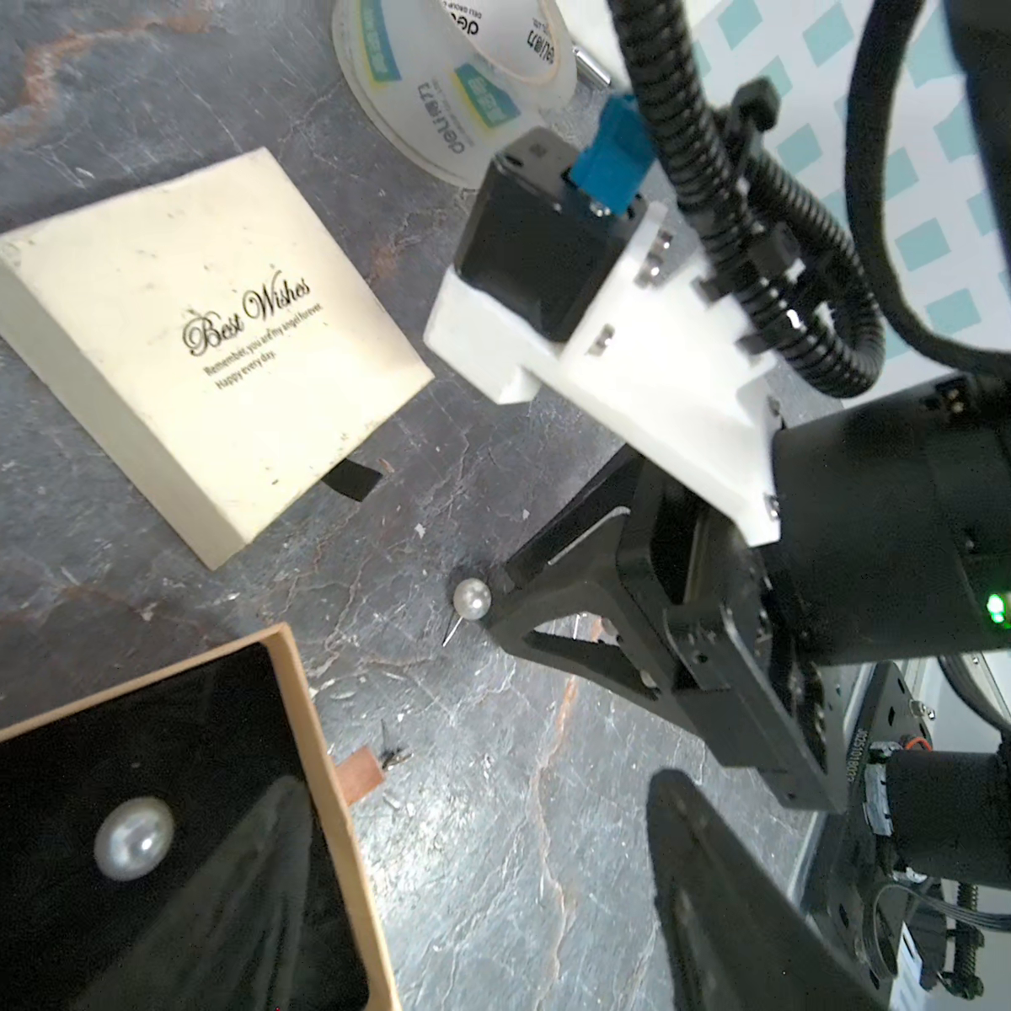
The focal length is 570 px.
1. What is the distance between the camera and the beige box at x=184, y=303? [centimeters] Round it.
~14cm
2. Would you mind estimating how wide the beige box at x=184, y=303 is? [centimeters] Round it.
~8cm
